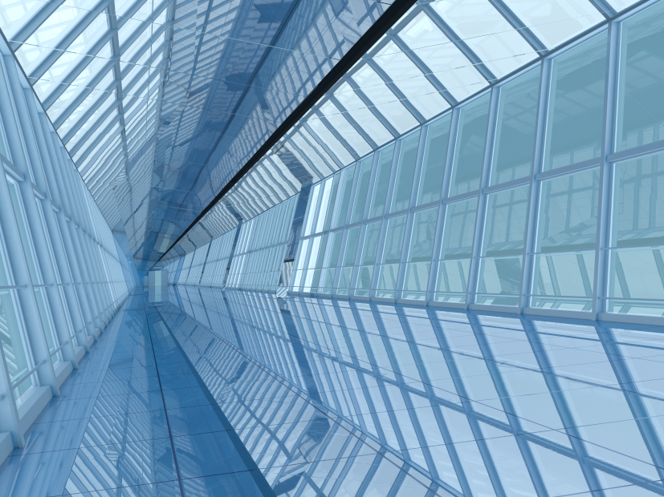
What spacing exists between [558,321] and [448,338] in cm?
225

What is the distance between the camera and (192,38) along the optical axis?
8548mm

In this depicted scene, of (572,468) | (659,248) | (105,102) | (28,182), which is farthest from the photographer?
(659,248)

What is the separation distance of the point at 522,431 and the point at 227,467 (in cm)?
161

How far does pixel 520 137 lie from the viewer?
40648mm

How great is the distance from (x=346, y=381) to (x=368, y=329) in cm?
472

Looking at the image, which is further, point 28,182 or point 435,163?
point 435,163

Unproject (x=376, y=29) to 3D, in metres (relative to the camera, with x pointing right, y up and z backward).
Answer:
(0.56, 2.63, -8.05)

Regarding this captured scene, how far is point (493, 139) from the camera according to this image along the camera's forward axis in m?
14.4

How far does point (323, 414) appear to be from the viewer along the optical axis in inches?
196

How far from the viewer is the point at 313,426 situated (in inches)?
183

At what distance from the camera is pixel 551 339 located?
8355mm

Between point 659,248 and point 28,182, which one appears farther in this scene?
point 659,248

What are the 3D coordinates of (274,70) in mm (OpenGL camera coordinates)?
(-826, 2498, -9559)

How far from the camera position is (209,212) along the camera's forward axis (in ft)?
101

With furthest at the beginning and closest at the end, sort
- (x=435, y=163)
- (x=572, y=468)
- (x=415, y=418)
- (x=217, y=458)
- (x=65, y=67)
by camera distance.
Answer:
(x=435, y=163) → (x=65, y=67) → (x=415, y=418) → (x=217, y=458) → (x=572, y=468)

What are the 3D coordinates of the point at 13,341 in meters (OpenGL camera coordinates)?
(-6.21, -1.74, -14.04)

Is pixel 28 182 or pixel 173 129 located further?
pixel 173 129

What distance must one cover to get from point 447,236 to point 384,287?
411 centimetres

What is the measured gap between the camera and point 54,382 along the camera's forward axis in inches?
255

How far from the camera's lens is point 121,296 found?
24396 mm

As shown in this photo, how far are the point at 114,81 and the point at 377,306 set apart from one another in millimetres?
8474

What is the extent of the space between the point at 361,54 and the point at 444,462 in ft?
20.0
